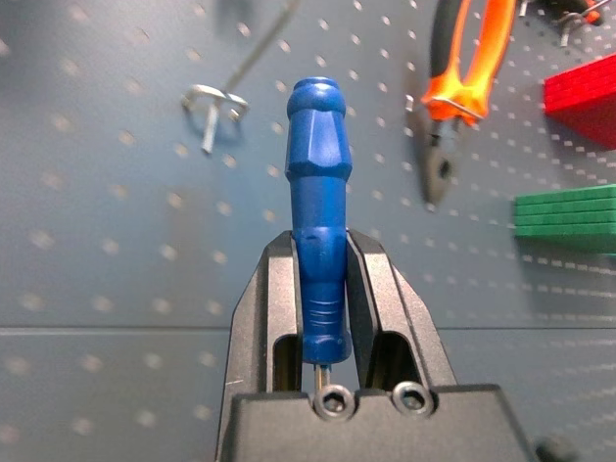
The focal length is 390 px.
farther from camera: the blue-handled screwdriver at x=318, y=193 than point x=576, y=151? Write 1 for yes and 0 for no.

0

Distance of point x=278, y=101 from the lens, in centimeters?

Roughly 20.5 cm from the viewpoint.

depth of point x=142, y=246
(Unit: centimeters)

I'd estimate 16.3 cm.

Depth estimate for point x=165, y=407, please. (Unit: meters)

0.162 m or so.

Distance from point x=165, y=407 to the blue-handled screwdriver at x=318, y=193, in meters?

Just about 0.117 m.

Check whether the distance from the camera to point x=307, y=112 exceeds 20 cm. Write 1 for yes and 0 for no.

0

